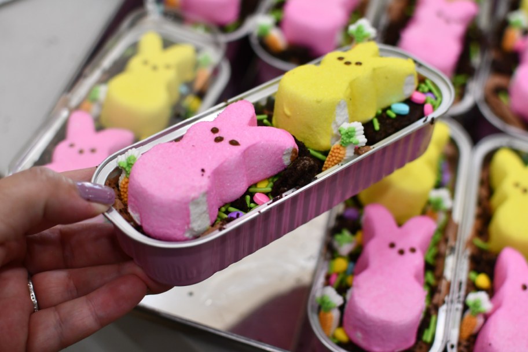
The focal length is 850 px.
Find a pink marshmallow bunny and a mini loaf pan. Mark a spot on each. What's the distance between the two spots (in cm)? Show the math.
Pink marshmallow bunny: at (204, 172), depth: about 33.5 cm
Mini loaf pan: at (275, 211), depth: about 35.0 cm
Difference across the image: about 3.2 cm
Depth difference = 35.0 - 33.5 = 1.5 cm
Distance = sqrt(difference across the image^2 + depth difference^2) = sqrt(3.2^2 + 1.5^2) = 3.5 cm
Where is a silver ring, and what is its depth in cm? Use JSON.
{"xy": [32, 294], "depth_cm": 37.6}
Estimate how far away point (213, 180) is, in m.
0.34
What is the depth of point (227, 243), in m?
0.34
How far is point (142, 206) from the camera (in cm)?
33.3
